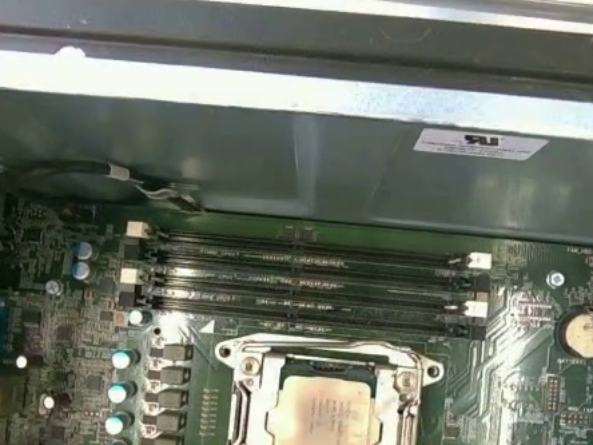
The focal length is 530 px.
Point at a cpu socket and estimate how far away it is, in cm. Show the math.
Position in the image: (315, 404)
Opposite edges: (230, 417), (415, 430)
Apparent size = √((415 - 230)² + (430 - 417)²) = 185 px
Physical size ≈ 8.3 cm
Depth = focal length × physical size / apparent size = 530 × 8.3 / 185 = 23.8 cm
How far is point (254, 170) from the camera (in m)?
0.181
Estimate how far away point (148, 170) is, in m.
0.201
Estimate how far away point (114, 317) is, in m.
0.245
